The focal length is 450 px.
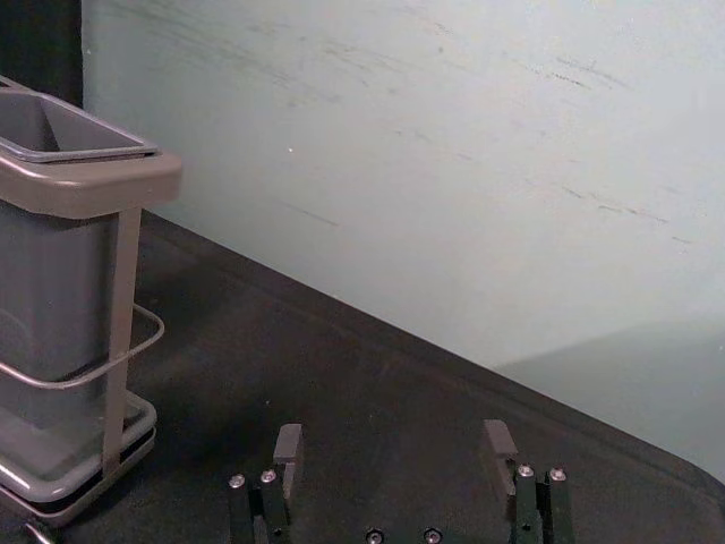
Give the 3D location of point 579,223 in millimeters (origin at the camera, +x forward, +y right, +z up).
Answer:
(624, 306, 69)

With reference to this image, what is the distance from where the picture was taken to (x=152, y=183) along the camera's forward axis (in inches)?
6.17

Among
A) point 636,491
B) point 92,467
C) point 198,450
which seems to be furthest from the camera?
point 636,491

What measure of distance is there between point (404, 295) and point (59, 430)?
0.579 meters

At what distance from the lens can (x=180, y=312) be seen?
0.356m

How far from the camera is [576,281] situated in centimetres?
65.5

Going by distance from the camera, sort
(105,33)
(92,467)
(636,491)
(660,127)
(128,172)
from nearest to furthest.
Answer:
(128,172) < (92,467) < (636,491) < (660,127) < (105,33)

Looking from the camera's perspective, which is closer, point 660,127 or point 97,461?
point 97,461

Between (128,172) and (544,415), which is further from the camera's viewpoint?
(544,415)

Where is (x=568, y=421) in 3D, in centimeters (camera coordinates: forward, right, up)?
(37.8, 17.6, -12.7)

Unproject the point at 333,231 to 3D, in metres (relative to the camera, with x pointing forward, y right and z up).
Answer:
(0.747, -0.047, 0.069)

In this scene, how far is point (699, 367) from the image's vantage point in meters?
0.644

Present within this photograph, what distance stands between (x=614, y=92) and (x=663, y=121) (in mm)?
70

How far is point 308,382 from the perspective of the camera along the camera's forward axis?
33.3cm

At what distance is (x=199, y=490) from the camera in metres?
0.247

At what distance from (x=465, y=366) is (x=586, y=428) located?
112mm

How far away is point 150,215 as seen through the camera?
1.494ft

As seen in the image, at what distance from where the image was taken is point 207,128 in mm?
747

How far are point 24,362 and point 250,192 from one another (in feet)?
2.042

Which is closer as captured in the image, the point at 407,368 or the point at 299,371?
the point at 299,371

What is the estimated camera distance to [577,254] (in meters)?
0.640

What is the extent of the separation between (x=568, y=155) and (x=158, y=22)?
0.660m

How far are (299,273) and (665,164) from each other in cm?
56.9
